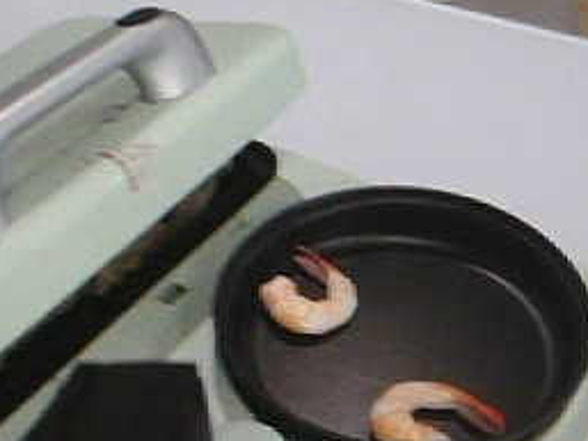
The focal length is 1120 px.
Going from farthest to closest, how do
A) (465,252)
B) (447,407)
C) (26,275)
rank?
(465,252), (447,407), (26,275)

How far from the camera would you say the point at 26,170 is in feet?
1.534

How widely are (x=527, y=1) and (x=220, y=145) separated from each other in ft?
3.581

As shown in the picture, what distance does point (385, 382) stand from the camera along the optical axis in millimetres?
482

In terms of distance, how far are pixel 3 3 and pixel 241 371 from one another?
0.491m

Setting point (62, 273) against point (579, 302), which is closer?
point (62, 273)

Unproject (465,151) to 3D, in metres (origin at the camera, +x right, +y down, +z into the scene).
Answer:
(0.110, -0.044, 0.716)

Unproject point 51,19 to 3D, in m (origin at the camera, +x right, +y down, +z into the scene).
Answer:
(-0.175, -0.147, 0.841)

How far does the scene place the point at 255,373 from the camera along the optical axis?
1.582 ft

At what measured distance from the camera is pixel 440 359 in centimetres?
49.3

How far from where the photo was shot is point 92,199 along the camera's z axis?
44.8cm

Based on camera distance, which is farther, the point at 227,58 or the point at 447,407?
the point at 227,58

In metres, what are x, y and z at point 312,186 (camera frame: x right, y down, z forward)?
(0.009, -0.018, 0.584)

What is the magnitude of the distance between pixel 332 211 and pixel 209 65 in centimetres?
9.7

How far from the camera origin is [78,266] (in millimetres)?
446

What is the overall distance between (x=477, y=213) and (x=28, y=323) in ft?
0.716

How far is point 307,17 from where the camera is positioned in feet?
2.780

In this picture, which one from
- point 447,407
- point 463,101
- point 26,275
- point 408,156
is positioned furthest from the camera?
point 463,101

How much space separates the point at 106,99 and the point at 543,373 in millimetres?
227

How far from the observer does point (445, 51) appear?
81.2 centimetres

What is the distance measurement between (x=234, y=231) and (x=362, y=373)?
0.109m

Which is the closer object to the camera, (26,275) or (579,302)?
(26,275)

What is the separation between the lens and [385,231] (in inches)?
21.90
